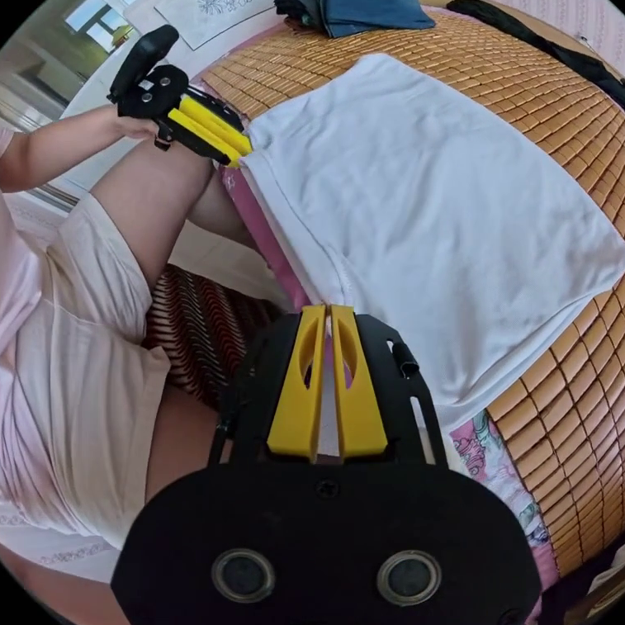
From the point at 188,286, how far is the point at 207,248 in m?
0.808

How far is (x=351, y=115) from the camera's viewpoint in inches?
10.05

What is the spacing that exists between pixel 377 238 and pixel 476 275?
0.101 metres

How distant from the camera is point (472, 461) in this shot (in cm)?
16.3

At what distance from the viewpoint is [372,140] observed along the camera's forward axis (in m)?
0.234

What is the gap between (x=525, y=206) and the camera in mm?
160

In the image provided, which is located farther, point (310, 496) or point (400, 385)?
point (400, 385)

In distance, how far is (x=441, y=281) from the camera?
18.6cm

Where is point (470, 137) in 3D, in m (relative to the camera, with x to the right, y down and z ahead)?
(0.187, -0.212, 0.189)

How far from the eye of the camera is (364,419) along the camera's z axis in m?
0.065

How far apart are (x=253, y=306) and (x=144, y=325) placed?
1.163 ft

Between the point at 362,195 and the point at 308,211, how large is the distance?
63 millimetres

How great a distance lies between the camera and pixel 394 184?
216 mm

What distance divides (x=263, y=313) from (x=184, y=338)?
0.352 m

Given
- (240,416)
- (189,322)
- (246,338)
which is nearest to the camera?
(240,416)

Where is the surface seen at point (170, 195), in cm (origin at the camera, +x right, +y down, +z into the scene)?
(-26.0, -20.7, 34.5)

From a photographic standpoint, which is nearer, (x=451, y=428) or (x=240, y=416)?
(x=240, y=416)

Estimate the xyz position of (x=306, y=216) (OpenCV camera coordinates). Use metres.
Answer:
(-0.008, -0.108, 0.249)

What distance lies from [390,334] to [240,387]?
0.063m

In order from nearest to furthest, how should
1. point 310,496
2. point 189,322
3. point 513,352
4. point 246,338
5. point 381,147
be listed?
point 310,496 → point 513,352 → point 381,147 → point 189,322 → point 246,338

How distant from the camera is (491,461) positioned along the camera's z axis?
154 mm

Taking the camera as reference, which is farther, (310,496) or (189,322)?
(189,322)

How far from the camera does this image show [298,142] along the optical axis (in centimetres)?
27.6
